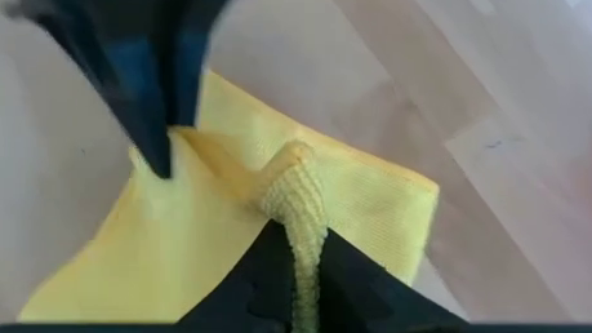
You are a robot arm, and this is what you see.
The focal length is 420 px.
**Question:** Which is closest to the camera between the yellow towel at pixel 292,207 and pixel 81,97?
**Answer:** It looks like the yellow towel at pixel 292,207 is nearer.

**Question:** how far away is pixel 314,266 from the camera in this shot
**Answer:** Roughly 84 millimeters from the viewpoint.

**Question:** What's the depth of pixel 105,225 in this frame?
**Answer:** Its depth is about 205 millimeters.

**Question:** how far away is pixel 81,97 from the yellow towel at pixel 292,207
**Answer:** The distance is about 179 millimeters.

**Question:** Would you say pixel 191,72 or pixel 435,70 is farther from the camera?
**Answer:** The farther one is pixel 435,70.

**Question:** Is pixel 476,177 less than 100 millimeters out from the lens? True or false?
**Answer:** false

**Question:** Estimate depth: pixel 292,199.
**Answer:** Roughly 98 millimeters.

